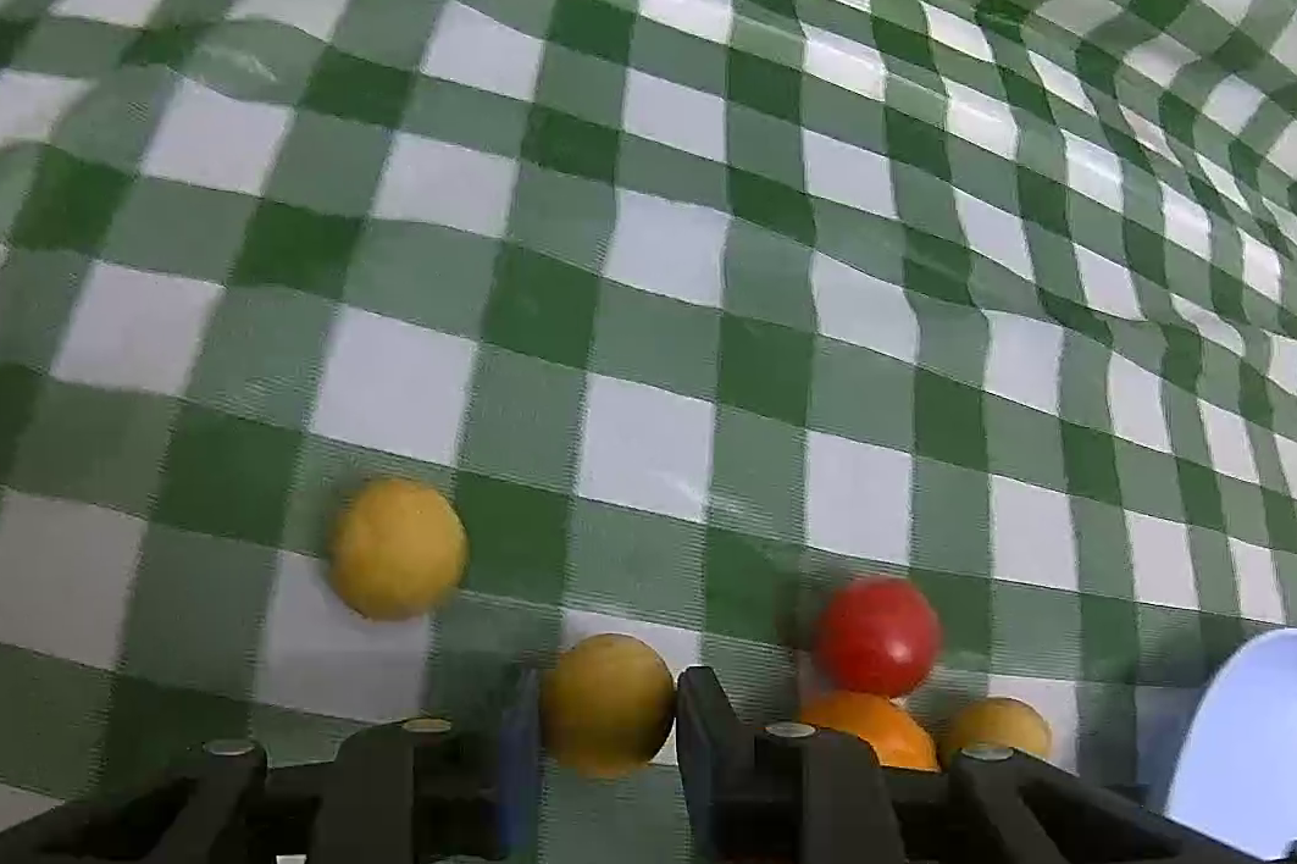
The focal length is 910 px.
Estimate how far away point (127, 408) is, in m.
0.175
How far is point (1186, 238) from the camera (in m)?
0.346
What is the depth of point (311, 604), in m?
0.175
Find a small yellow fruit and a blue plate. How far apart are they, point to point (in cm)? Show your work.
Small yellow fruit: pixel (402, 537), depth ≈ 16.8 cm
Blue plate: pixel (1290, 752), depth ≈ 24.9 cm
Offset across the image ≈ 30.0 cm
Depth offset = 24.9 - 16.8 = 8.1 cm
Total distance = √(offset across the image² + depth offset²) = √(30.0² + 8.1²) = 31.1 cm
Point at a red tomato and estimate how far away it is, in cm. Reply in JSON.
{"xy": [876, 642], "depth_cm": 19.9}
